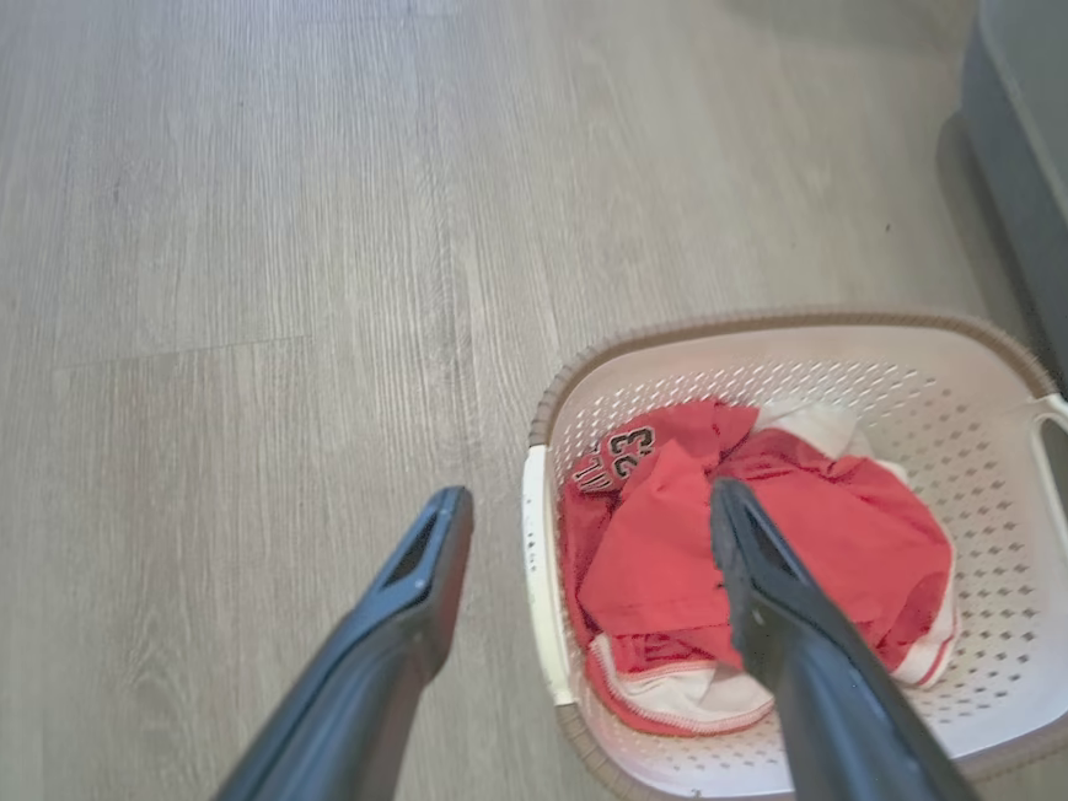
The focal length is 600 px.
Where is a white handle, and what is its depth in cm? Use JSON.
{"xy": [543, 587], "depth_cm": 26.5}
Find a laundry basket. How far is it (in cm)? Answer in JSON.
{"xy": [948, 391], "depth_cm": 37.1}
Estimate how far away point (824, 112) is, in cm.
59.1
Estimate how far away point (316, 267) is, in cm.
48.2
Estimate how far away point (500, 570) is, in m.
0.421
